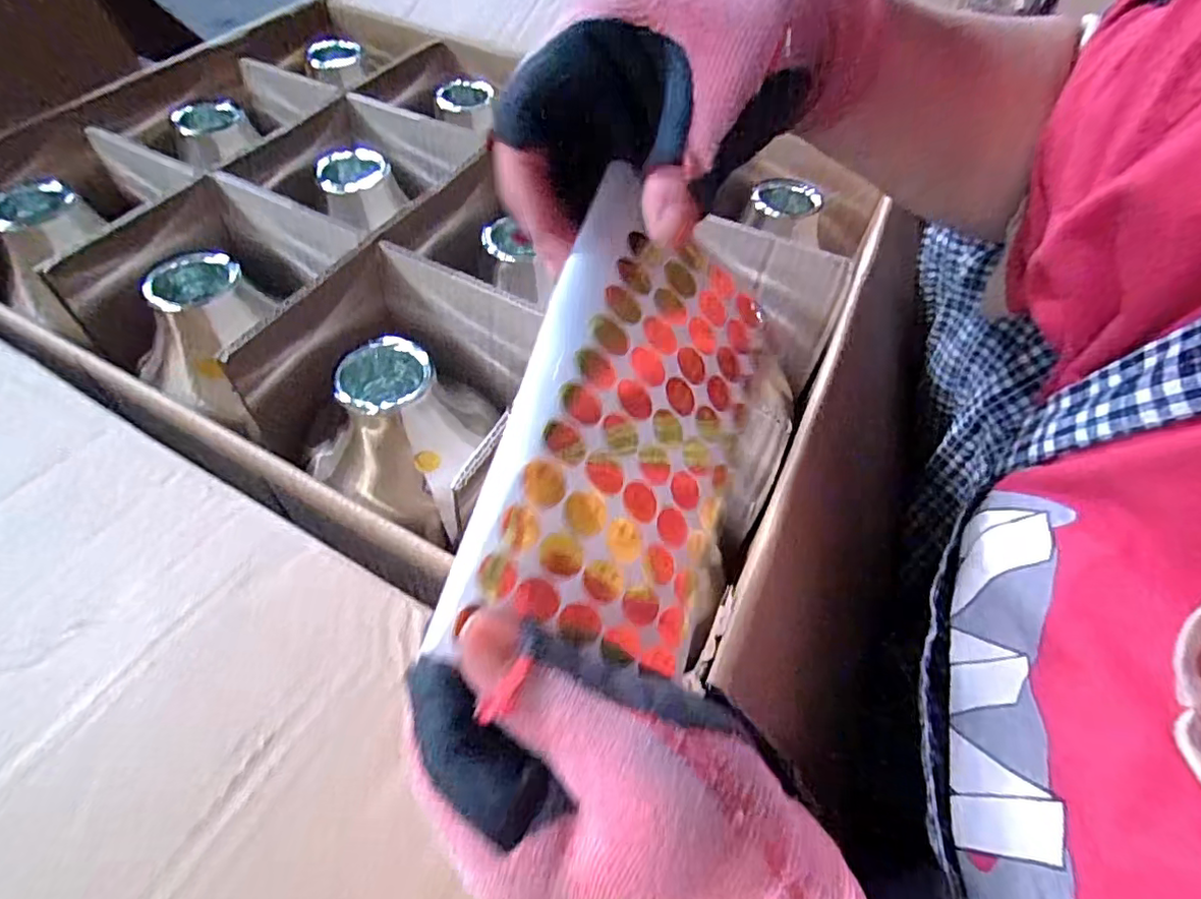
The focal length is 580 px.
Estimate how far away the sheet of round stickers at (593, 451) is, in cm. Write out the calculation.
Edge pixels: (622, 161), (440, 656)
Physical size ≈ 16.3 cm
Size in pixels = √((622 - 440)² + (656 - 161)²) = 527 px
Distance from the camera = focal length × physical size / size in pixels = 580 × 16.3 / 527 = 17.9 cm
